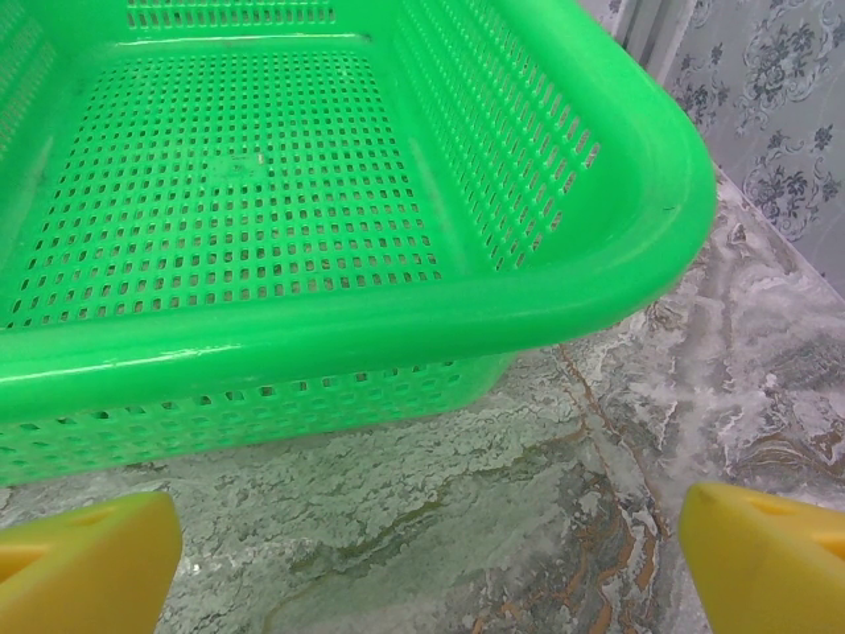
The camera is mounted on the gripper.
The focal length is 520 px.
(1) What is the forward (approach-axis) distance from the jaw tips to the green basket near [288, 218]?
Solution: 170 millimetres
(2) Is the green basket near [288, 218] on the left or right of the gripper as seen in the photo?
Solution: left
